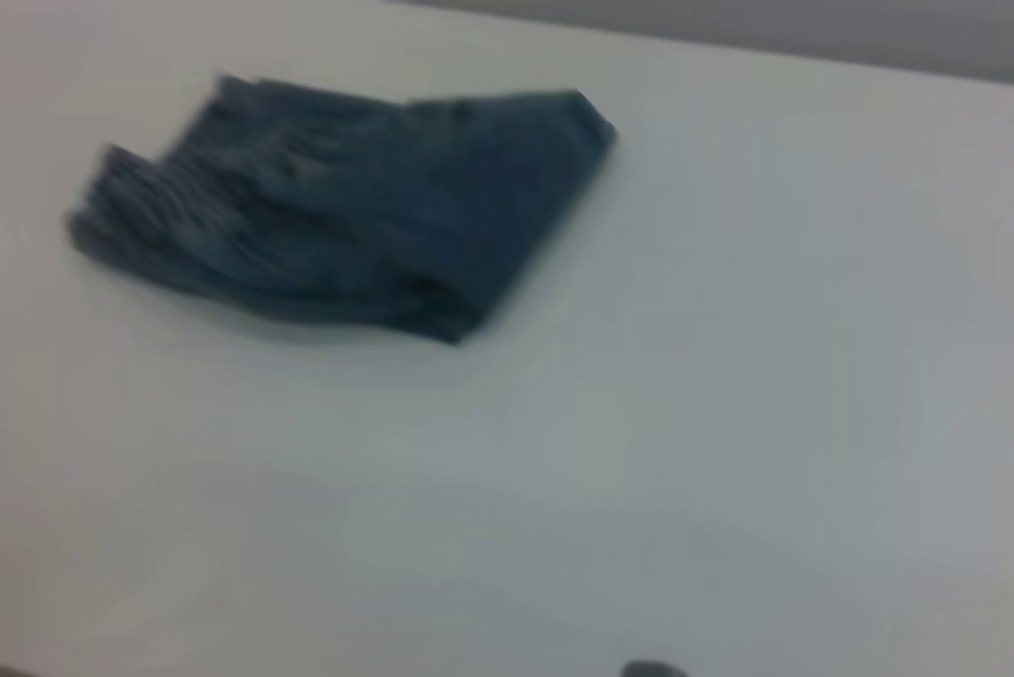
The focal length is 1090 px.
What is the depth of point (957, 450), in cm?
54.4
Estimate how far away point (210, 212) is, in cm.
63.5
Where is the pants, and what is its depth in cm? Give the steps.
Position in the image: (343, 208)
Endpoints: (83, 199), (562, 219)
Apparent size = sqrt((562 - 83)^2 + (219 - 199)^2) = 479 px
Real size: about 28.9 cm
Depth = focal length * real size / apparent size = 1090 * 28.9 / 479 = 65.8 cm
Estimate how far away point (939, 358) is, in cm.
58.0
